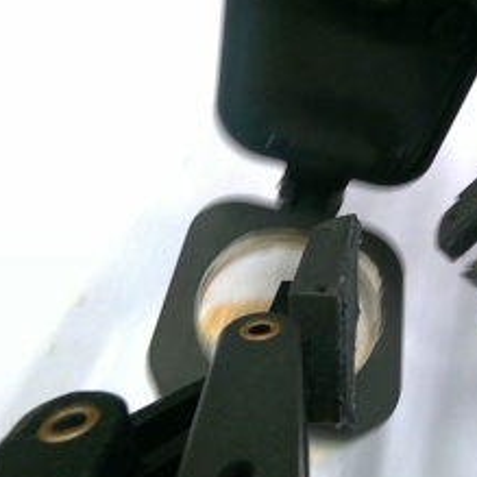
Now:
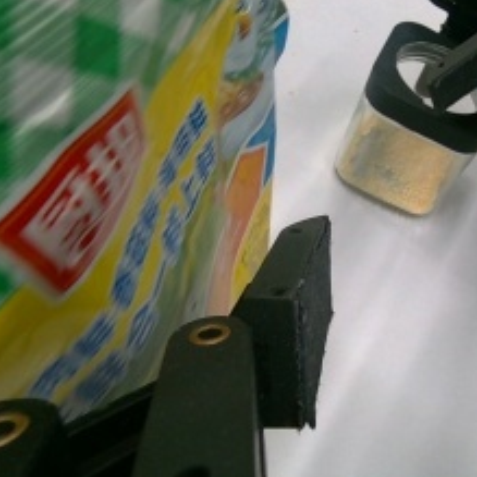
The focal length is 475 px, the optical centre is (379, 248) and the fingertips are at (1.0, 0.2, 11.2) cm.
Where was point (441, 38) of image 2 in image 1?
[284, 215]
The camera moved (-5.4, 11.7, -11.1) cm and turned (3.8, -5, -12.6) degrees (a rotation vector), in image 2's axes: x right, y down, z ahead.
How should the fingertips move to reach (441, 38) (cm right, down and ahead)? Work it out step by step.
Same point in image 1: (284, 215)
Lens distortion: small
Without the rotation = (284, 215) rotated by (-3.8, 5, 12.6) degrees = (332, 231)
Disparity in y = 231 − 38 = 193 px
Pixels from centre = 231 − 248 = -17 px
Depth = (focal length × move down − pixels from centre × move ahead) / disparity = (475 × 11.7 − (-17) × (-11.1)) / 193 = (5557.5 − 188.7) / 193 = 5368.8 / 193 = 27.8 cm
Right of the camera = (x − centre x) × depth / focal length = (441 − 379) × 27.8 / 475 = 3.6 cm
Down from the camera = (y − centre y) × depth / focal length = (38 − 248) × 27.8 / 475 = -12.3 cm
From the fingertips = (right, down, depth) − fingertips = (3.6, -12.3, 27.8) − (1.0, 0.2, 11.2) = (2.6, -12.5, 16.6) cm
Would closing now pinch that exact spot? no
